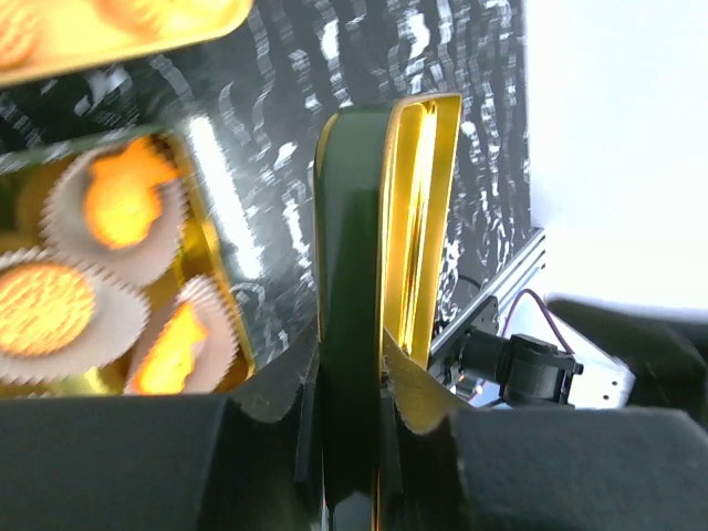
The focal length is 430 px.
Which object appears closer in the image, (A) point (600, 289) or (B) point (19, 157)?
(B) point (19, 157)

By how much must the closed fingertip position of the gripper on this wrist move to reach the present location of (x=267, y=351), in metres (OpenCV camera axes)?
(-0.071, 0.048, 0.206)

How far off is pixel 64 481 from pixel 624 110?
0.740 meters

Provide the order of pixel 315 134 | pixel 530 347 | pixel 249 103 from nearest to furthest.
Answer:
pixel 249 103 → pixel 315 134 → pixel 530 347

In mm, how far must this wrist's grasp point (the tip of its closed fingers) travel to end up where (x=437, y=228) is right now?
111

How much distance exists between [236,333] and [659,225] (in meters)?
0.661

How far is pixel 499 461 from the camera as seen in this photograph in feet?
0.112

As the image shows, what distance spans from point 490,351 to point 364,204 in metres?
0.514

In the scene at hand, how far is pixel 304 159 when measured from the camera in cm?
34.9

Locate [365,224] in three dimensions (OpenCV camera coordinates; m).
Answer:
(0.002, -0.009, 0.087)

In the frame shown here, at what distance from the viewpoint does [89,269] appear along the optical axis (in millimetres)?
223

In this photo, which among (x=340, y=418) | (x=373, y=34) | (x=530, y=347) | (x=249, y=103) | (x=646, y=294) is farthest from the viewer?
(x=646, y=294)

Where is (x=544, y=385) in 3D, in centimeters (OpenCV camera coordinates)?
(21.6, 13.2, 48.9)

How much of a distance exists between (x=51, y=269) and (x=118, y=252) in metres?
0.033

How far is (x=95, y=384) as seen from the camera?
22.9 cm

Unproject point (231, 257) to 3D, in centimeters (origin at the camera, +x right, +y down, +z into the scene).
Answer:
(-9.1, -0.9, 31.5)

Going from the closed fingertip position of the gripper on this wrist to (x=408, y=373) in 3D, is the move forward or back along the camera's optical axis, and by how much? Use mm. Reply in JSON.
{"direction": "back", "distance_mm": 57}

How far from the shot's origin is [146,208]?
0.780ft

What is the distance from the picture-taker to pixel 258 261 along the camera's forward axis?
333 mm

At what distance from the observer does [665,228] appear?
25.38 inches

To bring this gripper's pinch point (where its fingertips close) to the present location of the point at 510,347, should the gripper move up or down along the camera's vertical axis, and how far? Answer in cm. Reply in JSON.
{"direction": "down", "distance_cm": 7.8}

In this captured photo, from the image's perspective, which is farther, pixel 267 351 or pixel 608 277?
pixel 608 277

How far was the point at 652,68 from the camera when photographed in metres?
0.562

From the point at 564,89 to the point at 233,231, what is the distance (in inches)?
22.33

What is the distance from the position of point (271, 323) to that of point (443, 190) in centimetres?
18.8

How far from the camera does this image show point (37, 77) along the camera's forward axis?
21.3 cm

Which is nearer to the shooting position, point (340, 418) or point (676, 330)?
point (340, 418)
